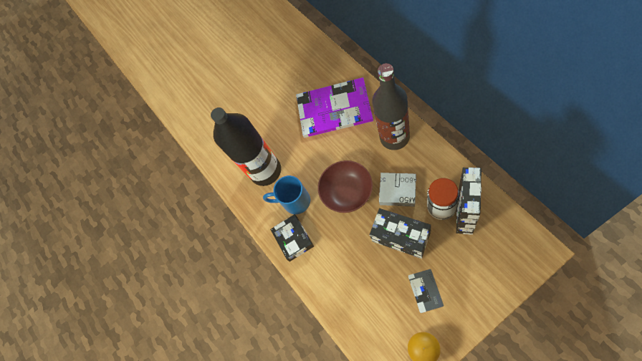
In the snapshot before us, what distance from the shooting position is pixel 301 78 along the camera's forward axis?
4.350 feet

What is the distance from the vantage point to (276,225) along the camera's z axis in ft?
3.795

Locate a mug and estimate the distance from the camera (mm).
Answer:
[289, 193], 1207 mm

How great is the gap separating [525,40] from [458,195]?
42.6cm

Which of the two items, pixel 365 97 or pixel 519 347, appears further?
pixel 519 347

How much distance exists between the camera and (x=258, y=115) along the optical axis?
4.304 feet

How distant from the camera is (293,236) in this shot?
1.139 meters

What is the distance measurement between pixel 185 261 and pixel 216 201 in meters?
0.265

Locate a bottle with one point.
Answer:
(391, 110)

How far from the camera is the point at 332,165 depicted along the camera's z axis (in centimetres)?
117.0

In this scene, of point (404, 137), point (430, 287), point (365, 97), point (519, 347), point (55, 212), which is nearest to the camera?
point (430, 287)

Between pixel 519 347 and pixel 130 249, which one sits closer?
pixel 519 347

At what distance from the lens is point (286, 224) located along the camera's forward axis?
115.3 centimetres

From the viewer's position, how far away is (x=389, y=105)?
3.302 ft

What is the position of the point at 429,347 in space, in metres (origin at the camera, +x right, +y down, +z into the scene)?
(0.219, 0.338, 0.964)

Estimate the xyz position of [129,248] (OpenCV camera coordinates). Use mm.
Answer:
(-786, 278, 1957)

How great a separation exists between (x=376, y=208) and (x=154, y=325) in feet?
3.705

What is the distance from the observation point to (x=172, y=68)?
1.432 meters

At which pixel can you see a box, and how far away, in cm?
(468,200), 93.9 cm

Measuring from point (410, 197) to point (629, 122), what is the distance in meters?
0.498
